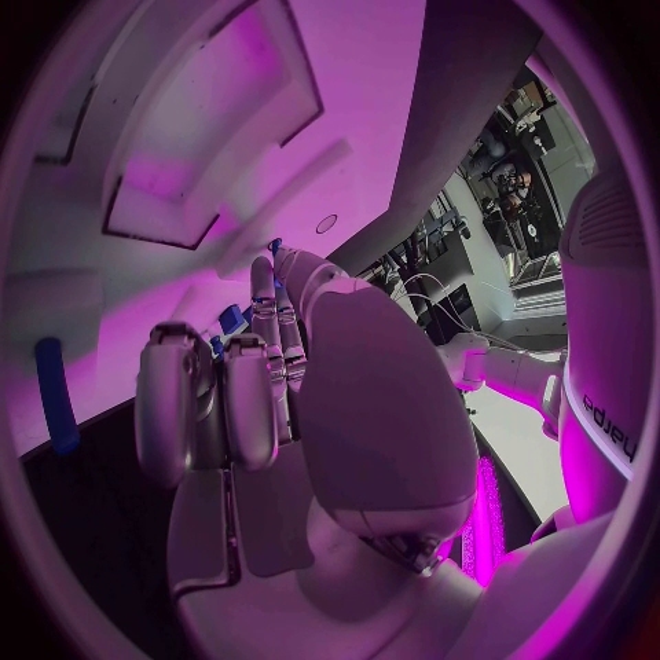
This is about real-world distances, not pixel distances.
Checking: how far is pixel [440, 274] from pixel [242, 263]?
about 147.5cm
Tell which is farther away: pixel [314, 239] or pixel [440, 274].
pixel [440, 274]
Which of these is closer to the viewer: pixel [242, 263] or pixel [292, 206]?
pixel [292, 206]
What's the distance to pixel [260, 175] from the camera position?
about 7.8cm
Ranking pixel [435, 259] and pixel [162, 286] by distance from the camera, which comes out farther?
pixel [435, 259]
